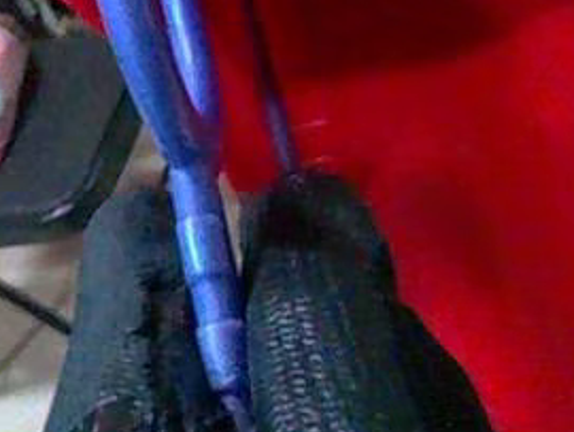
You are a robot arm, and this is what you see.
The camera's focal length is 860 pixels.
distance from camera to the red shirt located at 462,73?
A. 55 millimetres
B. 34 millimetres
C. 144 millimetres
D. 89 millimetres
C.
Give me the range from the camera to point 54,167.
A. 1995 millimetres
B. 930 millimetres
B.
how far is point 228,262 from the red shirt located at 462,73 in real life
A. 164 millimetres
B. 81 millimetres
B.
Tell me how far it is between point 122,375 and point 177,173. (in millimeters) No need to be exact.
21 millimetres.
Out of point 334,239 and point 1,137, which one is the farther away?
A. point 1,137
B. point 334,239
A.
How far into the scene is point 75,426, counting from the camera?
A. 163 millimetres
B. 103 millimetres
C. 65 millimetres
C.
